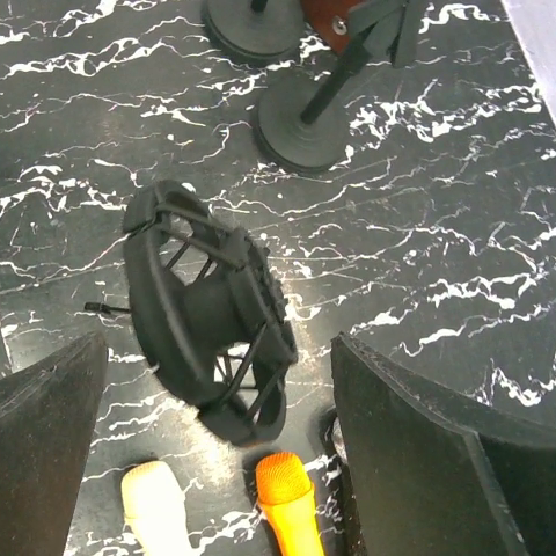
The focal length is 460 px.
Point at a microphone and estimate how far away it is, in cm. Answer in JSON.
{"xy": [284, 485], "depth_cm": 37.4}
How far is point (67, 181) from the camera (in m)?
0.42
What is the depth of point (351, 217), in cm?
49.1
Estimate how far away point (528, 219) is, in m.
0.55
